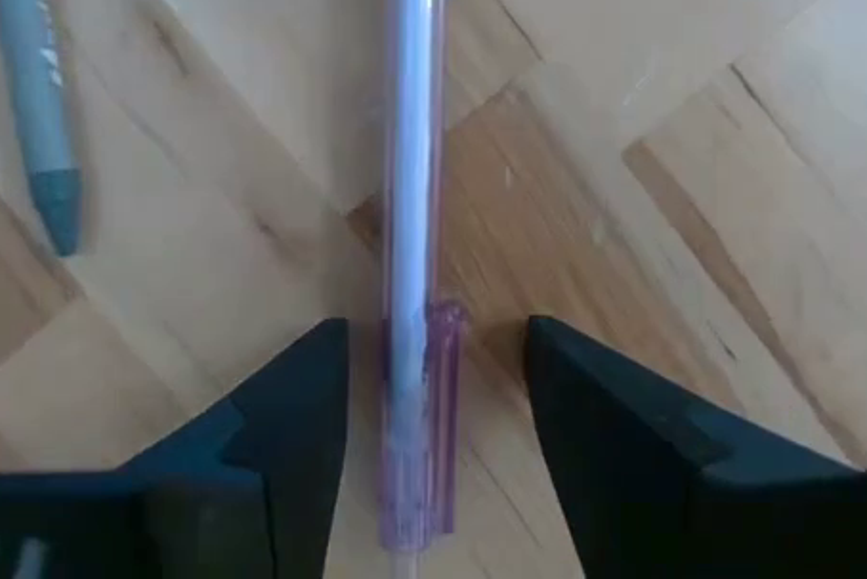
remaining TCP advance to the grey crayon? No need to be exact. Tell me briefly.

Approx. 1 cm.

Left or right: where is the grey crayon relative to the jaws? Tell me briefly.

Confirmed: left.

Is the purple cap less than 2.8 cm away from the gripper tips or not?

Yes

